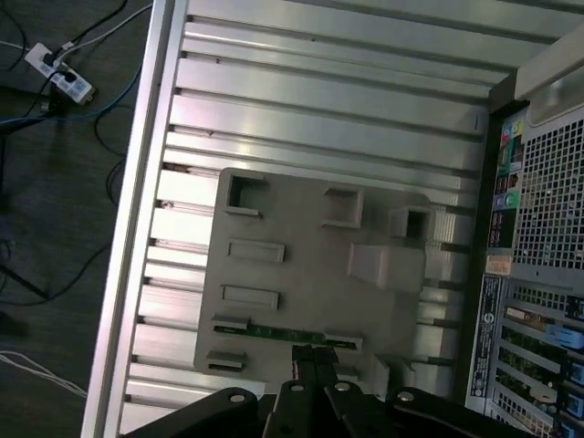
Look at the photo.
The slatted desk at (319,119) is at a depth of 37.6 centimeters.
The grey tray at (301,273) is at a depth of 36.2 centimeters.
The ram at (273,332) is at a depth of 35.1 centimeters.
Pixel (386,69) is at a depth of 38.0 centimeters.
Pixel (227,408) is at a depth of 10.3 centimeters.
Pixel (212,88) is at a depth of 37.5 centimeters.
